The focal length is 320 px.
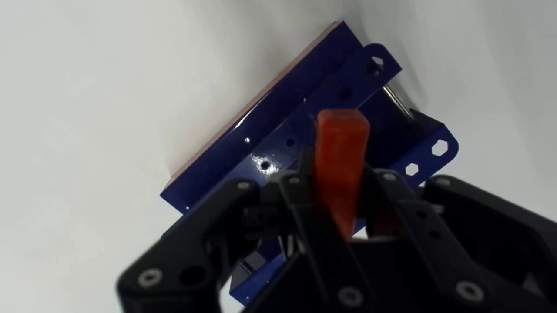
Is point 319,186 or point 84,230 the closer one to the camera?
point 319,186

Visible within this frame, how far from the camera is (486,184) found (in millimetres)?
231

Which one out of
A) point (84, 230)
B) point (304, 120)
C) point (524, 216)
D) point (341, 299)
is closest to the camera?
point (341, 299)

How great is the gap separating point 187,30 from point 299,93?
80 mm

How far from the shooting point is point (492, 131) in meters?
0.22

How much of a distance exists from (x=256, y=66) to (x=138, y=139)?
0.10 m

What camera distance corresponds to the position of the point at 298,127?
0.580ft

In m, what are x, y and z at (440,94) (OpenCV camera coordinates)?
(0.105, -0.042, 0.210)

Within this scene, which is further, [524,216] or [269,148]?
[269,148]

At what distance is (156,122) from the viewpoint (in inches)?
8.46

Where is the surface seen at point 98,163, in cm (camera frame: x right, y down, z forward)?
(-12.8, 0.4, 22.5)

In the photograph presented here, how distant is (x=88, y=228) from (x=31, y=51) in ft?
0.42

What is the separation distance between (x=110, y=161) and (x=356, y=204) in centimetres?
17.7

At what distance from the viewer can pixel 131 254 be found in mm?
248

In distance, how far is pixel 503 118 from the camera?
0.705 ft

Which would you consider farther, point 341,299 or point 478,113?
point 478,113

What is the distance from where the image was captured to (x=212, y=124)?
215mm

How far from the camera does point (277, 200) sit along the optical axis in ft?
0.40

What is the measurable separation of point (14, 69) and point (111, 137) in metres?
0.07

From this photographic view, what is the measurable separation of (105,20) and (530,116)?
0.28 metres

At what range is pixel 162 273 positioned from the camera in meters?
0.08

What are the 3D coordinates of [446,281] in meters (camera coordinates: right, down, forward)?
(0.037, 0.028, 0.072)

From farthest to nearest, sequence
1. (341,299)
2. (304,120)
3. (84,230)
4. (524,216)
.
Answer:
(84,230) > (304,120) > (524,216) > (341,299)
